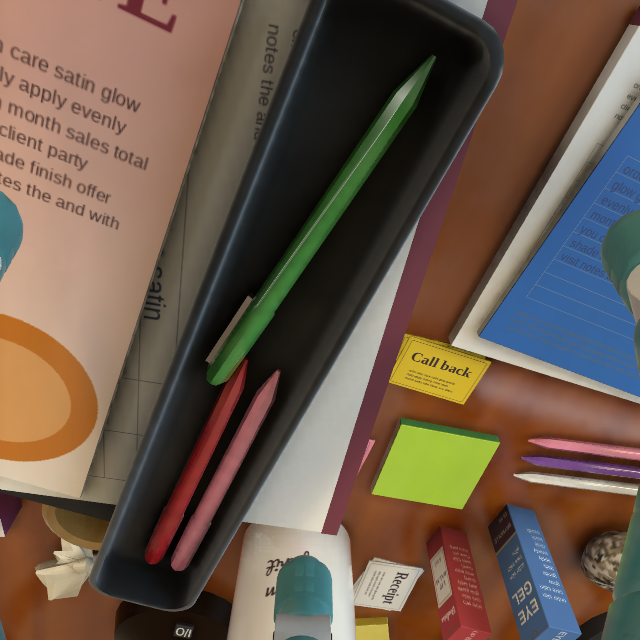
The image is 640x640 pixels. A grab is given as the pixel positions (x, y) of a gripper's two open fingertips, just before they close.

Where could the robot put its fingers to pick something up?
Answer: [[374, 453], [486, 473]]

